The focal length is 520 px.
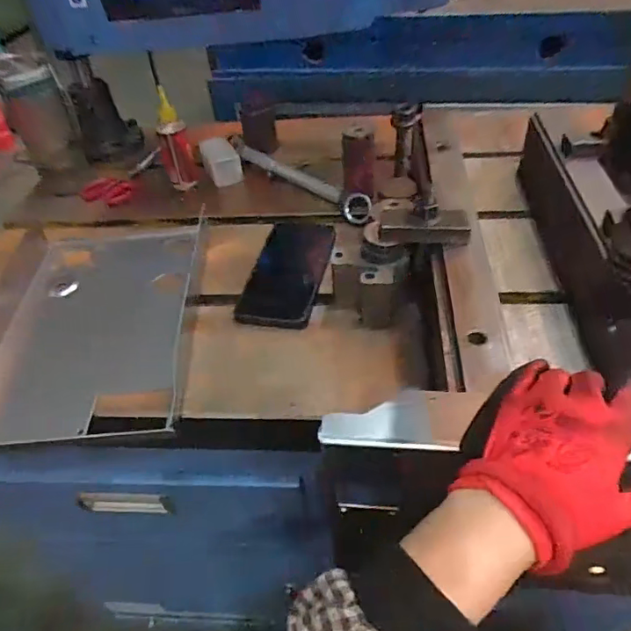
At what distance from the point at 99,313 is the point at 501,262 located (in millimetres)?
478

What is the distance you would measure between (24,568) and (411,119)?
2.936 feet

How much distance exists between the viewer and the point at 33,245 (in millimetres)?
657

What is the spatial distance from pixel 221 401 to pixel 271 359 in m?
0.065

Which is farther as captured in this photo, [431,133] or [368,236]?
[431,133]

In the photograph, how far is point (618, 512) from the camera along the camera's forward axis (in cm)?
28.1

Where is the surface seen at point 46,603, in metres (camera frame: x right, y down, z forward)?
(-0.463, 0.495, 0.891)

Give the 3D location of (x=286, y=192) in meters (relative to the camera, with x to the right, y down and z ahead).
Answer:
(-0.041, -0.177, 0.744)

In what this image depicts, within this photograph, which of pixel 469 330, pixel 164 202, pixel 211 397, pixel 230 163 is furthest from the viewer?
pixel 164 202

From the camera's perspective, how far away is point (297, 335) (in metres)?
0.531

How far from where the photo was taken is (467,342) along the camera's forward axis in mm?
395

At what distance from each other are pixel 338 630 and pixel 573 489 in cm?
14.0

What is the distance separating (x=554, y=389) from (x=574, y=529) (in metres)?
0.087

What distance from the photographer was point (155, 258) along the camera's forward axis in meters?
0.677

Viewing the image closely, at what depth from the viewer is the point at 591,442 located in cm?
28.5

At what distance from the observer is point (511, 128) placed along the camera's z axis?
77.6 cm

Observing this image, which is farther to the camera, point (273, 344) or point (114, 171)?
point (114, 171)

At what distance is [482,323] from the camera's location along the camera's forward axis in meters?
0.404

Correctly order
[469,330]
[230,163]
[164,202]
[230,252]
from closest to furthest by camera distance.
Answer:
[469,330] → [230,252] → [230,163] → [164,202]

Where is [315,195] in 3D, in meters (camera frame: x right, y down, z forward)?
(0.001, -0.167, 0.723)

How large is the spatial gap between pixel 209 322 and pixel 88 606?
69.3 centimetres

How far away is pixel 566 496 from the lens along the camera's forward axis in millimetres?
270

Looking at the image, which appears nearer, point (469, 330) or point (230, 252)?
point (469, 330)
